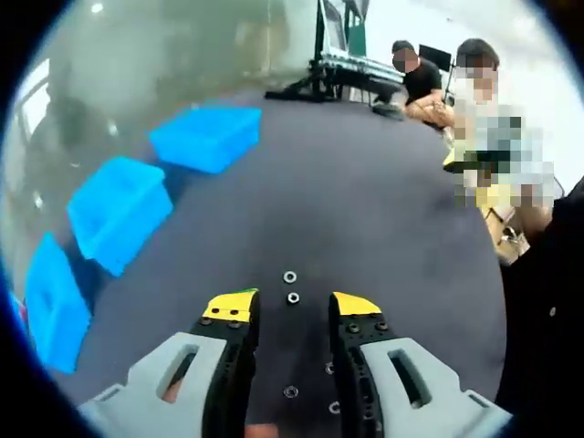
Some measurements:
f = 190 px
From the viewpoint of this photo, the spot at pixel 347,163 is 0.26 metres away.
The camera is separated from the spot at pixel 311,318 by 0.12 metres.
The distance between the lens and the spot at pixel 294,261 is 0.16 metres.
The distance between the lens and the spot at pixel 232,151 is 0.25 metres.
